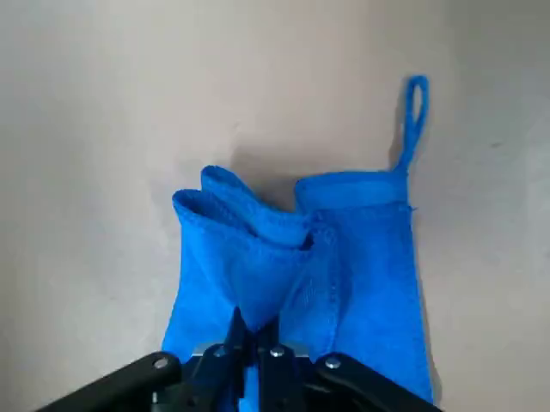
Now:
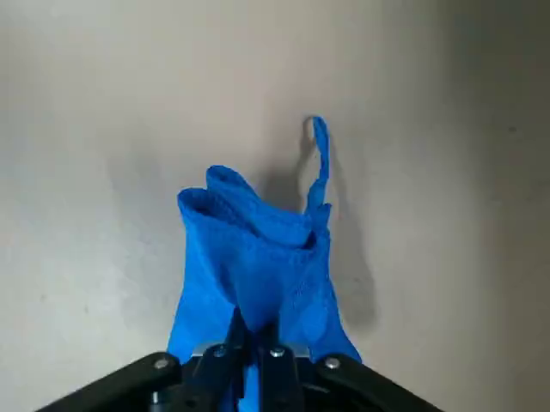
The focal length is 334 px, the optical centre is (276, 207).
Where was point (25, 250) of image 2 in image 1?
[225, 49]
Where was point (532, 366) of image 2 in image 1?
out of view
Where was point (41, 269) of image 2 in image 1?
[244, 81]
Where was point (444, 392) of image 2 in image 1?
out of view
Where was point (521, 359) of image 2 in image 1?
out of view
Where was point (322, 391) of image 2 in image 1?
on the gripper
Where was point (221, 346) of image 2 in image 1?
on the gripper
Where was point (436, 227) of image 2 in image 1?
out of view
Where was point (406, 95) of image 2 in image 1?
out of view
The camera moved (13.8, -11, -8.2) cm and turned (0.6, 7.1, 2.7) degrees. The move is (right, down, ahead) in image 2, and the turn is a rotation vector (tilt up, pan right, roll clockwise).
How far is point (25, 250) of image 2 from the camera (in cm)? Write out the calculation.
Match in image 1: (225, 49)
Lens distortion: small
With the camera's turn undone = (225, 49) rotated by (-0.6, -7.1, -2.7) degrees = (174, 52)
Disparity in y = 52 - 250 = -198 px
Pixels from centre = 52 - 207 = -155 px
Depth = (focal length × move down - pixels from centre × move ahead) / disparity = (334 × (-11) - (-155) × (-8.2)) / (-198) = (-3674 - 1271) / (-198) = -4945 / (-198) = 25.0 cm
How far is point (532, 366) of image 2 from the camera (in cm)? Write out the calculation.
Match in image 1: out of view, so can't triangulate
Depth by eye ≈ 26.8 cm
